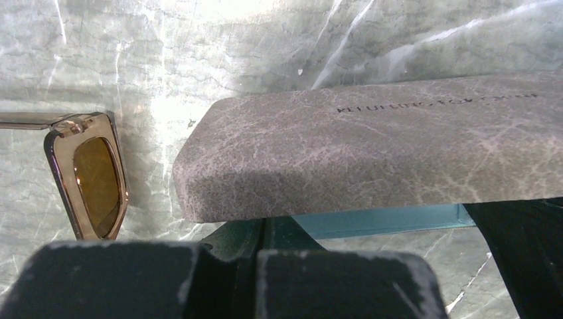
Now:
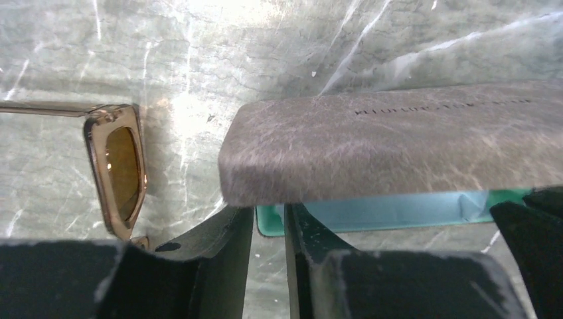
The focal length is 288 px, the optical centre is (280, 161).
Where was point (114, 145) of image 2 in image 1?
[88, 156]
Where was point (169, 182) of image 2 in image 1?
[152, 192]
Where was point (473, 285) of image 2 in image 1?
on the gripper
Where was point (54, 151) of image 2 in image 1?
[28, 163]
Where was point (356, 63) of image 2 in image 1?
[346, 58]
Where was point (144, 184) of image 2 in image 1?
[125, 196]
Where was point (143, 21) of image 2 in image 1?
[110, 21]
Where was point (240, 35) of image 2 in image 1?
[217, 32]
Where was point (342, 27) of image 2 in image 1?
[329, 19]
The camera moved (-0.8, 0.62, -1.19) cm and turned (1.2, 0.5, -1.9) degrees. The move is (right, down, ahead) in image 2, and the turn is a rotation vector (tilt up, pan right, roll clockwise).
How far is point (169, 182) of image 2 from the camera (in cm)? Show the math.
Match in image 1: (152, 192)
Lens distortion: small
Corrected for the turn = (152, 192) rotated by (-1.2, -0.5, 1.9) degrees = (148, 194)
Shift in x = 148 - 169 = -21 px
Pixels from centre = 148 - 280 = -132 px
Depth = (focal length * move right - pixels from centre * move ahead) / shift = (288 * (-0.8) - (-132) * (-1.19)) / (-21) = (-230.4 - 157.08) / (-21) = -387.48 / (-21) = 18.5 cm
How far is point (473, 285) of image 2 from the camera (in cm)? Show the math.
Match in image 1: it moves with the camera, so can't triangulate
Estimated depth ~ 3.1 cm
